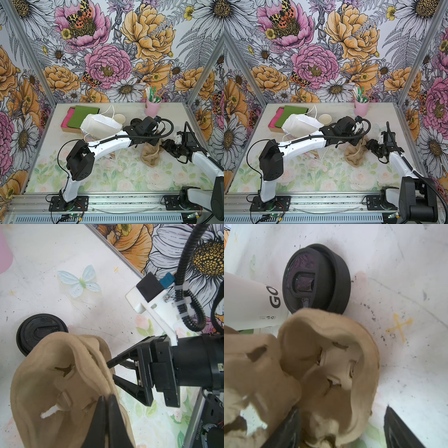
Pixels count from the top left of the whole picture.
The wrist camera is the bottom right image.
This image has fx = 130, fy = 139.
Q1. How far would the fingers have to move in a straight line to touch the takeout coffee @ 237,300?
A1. approximately 183 millimetres

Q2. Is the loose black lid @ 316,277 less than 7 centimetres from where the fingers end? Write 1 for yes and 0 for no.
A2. 0

